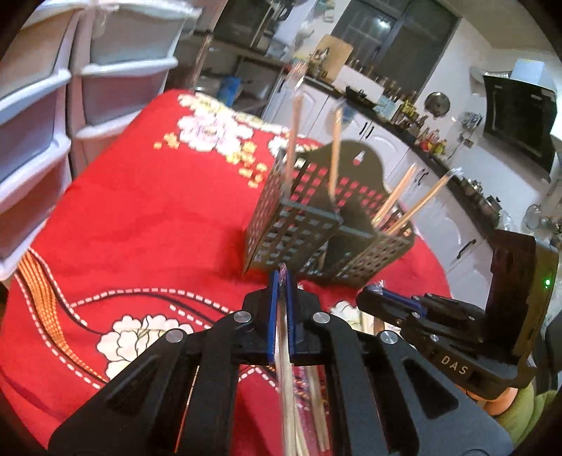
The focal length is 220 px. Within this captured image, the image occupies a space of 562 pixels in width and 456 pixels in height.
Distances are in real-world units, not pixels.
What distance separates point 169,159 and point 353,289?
347mm

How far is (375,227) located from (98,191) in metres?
0.340

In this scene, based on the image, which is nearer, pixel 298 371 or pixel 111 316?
pixel 111 316

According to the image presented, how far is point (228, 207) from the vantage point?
0.294 metres

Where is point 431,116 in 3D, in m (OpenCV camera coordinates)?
(1.642, -1.169, 1.714)

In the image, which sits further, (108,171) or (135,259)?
(108,171)

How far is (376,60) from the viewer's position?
5.427 feet

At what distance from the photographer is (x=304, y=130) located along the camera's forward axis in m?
1.727

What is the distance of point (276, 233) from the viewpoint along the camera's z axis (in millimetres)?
201

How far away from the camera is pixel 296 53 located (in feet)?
5.572

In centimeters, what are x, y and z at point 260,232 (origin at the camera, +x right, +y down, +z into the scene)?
(-2.0, 0.8, 21.0)

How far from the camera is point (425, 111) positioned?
1.717 meters

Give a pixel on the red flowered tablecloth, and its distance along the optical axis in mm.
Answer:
[141,228], 209 mm

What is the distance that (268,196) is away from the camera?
0.210m

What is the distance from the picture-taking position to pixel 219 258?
232 millimetres

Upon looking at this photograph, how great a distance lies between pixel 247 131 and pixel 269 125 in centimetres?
13.1

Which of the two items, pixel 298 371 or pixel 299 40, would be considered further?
pixel 299 40

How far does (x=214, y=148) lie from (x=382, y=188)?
30.1 cm

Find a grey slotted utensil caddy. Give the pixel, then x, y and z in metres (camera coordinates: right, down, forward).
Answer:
(299, 228), at (0.017, 0.004, 0.197)
